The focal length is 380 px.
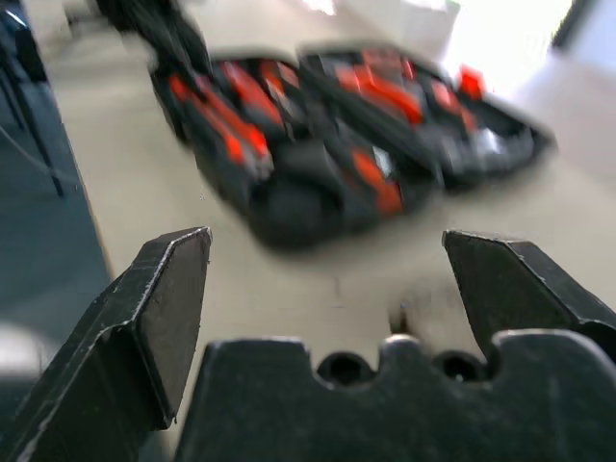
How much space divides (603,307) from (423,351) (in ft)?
0.106

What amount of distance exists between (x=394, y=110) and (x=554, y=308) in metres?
0.290

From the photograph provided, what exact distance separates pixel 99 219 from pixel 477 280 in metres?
0.202

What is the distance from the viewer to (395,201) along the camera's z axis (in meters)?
0.241

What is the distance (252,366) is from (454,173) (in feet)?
0.842

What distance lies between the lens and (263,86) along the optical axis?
34.6 cm

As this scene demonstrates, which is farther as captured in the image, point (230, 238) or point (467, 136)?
point (467, 136)

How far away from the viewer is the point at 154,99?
0.315 meters

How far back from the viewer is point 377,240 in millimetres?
224

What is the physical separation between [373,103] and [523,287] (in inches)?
11.18

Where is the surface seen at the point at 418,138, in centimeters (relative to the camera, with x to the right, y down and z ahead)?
(8.8, -6.7, 28.6)

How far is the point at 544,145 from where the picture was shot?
1.035 feet

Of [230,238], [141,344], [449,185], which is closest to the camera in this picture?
[141,344]

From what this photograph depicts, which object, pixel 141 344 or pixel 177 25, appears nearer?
pixel 141 344

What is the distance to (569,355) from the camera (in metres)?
0.047

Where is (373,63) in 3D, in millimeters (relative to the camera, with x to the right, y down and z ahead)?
(75, -169, 392)

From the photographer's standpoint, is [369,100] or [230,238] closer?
[230,238]

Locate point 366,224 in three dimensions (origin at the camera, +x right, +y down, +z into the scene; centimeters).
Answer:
(3.9, -0.1, 23.0)

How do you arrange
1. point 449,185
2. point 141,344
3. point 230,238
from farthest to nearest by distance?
point 449,185 > point 230,238 > point 141,344

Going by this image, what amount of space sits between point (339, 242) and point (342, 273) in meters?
0.025

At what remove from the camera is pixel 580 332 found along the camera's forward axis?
57 mm

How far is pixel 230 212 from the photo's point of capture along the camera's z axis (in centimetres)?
23.0

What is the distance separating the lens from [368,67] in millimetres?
382
